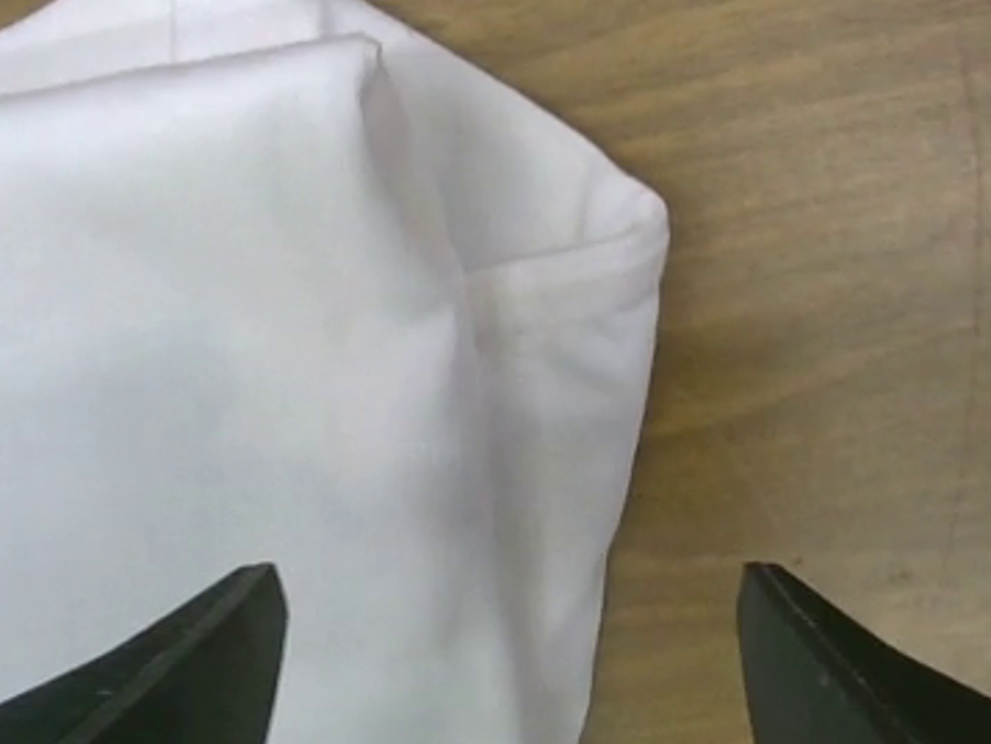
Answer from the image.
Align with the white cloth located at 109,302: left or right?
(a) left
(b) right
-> (a) left
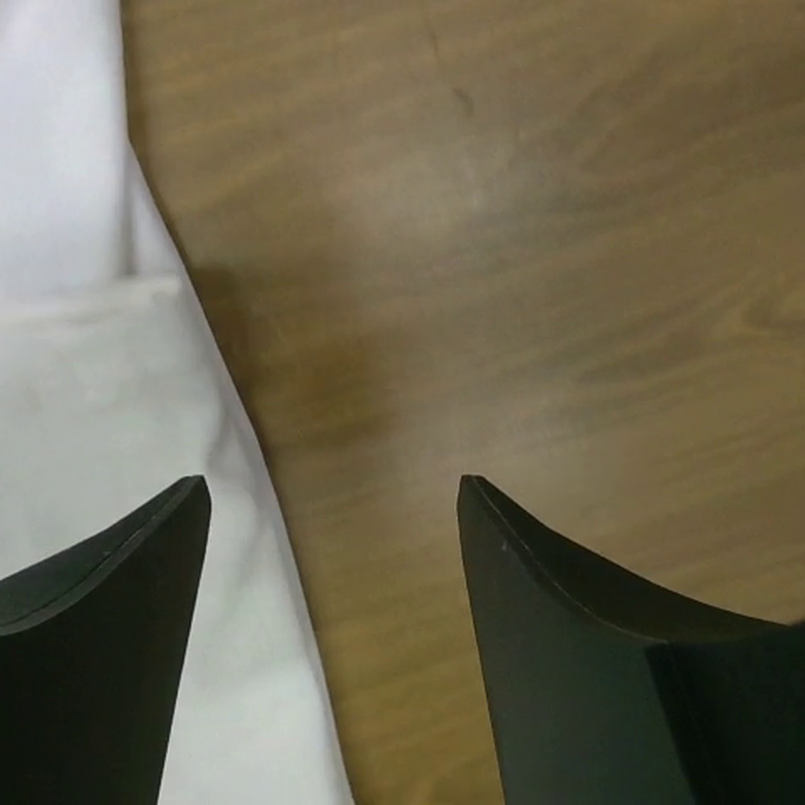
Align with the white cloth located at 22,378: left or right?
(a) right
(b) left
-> (b) left
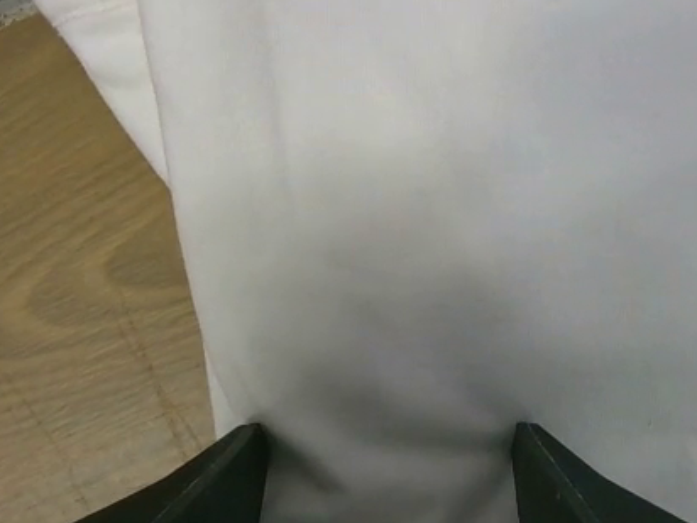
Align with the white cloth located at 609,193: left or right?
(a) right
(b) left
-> (a) right
